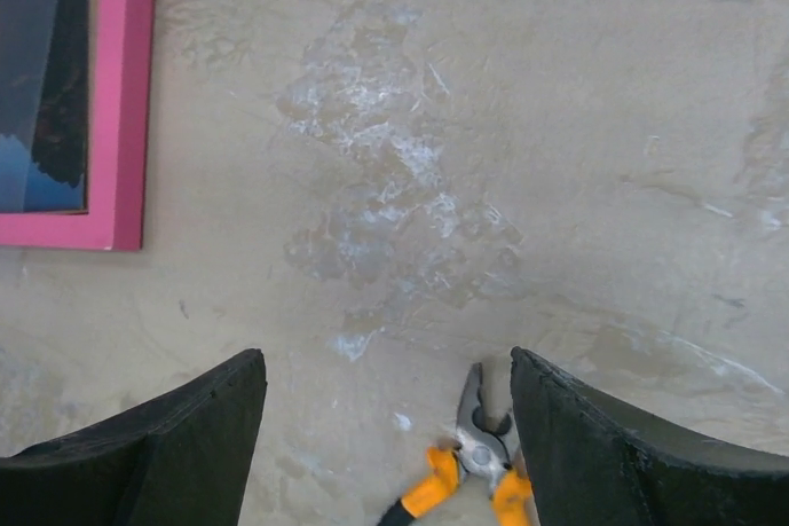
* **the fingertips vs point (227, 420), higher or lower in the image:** higher
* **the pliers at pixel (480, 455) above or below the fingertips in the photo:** below
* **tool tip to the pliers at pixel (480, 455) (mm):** 100
